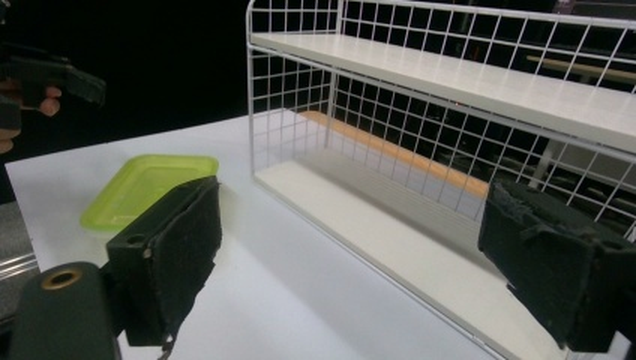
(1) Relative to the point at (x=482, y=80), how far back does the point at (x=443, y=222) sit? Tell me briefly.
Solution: By about 12.6 cm.
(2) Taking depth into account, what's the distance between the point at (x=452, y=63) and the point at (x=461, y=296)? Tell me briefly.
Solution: Around 24.1 cm, point to point.
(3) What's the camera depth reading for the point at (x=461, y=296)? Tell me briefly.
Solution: 30.7 cm, roughly.
